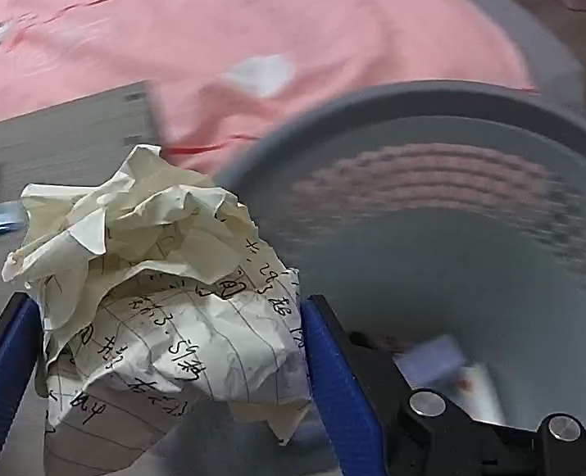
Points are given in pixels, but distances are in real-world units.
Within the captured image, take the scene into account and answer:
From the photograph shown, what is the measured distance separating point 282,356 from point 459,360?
0.326 m

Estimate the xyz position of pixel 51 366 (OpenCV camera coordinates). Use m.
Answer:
(-0.050, 0.029, 0.097)

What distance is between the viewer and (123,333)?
0.098 m

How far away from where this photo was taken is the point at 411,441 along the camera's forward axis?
0.247 ft

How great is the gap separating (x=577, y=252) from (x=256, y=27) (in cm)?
37.9

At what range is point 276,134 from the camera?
24.8cm

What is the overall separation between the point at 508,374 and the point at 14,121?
0.430 m

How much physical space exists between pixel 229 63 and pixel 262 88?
4.3 cm

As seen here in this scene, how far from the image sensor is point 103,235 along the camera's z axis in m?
0.092

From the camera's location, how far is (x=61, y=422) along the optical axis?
0.093 metres

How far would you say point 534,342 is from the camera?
0.326 meters

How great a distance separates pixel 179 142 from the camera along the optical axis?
1.378 feet

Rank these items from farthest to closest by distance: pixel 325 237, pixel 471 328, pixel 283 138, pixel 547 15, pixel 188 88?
pixel 547 15, pixel 188 88, pixel 471 328, pixel 325 237, pixel 283 138

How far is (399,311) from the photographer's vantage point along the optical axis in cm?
40.6

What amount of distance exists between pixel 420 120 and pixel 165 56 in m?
0.294

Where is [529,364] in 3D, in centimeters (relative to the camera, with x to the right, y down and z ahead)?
(18.0, 9.6, 33.9)

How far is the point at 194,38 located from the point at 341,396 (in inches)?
18.25

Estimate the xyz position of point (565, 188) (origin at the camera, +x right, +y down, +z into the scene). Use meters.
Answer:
(0.159, -0.023, 0.260)

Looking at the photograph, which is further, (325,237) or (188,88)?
(188,88)

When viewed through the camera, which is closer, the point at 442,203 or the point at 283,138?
the point at 283,138

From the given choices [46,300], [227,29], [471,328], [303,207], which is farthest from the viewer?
[227,29]

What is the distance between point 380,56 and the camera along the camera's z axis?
468 mm

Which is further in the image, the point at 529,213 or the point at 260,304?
the point at 529,213
